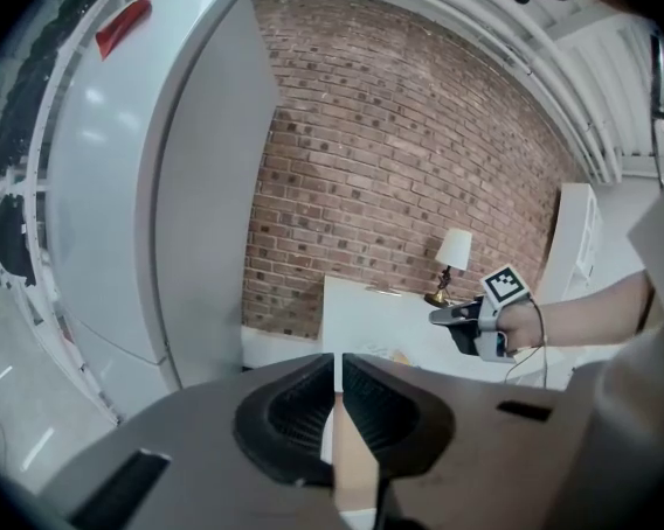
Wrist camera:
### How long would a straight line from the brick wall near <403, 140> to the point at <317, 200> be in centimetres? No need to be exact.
About 51 centimetres

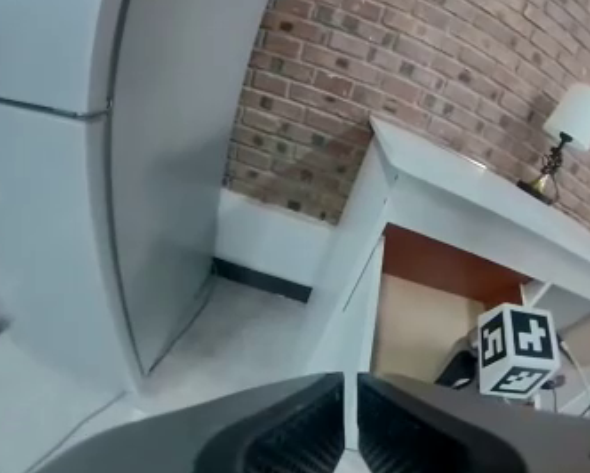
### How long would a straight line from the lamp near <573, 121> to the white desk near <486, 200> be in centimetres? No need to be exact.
About 65 centimetres

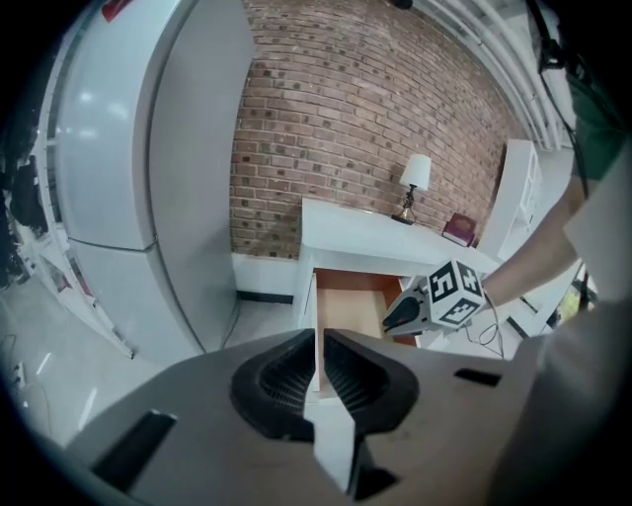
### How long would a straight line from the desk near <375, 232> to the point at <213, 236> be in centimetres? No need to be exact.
About 63 centimetres

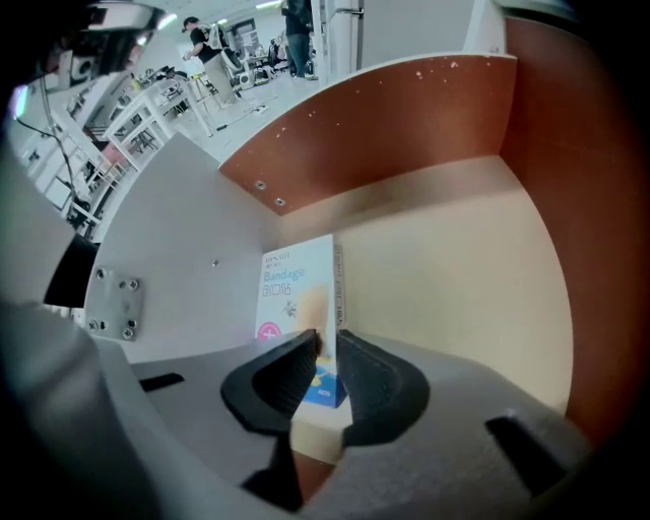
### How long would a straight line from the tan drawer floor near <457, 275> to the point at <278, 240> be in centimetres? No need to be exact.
About 18 centimetres

